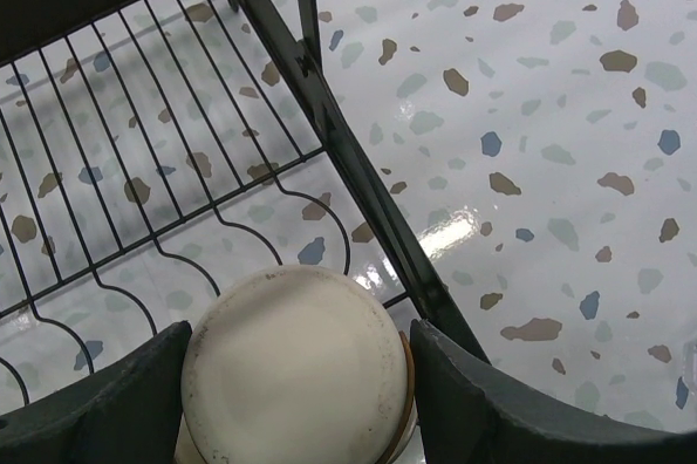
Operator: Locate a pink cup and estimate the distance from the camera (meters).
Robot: Not found
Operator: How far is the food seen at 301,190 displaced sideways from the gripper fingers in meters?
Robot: Not in view
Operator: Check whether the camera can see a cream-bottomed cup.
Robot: Yep
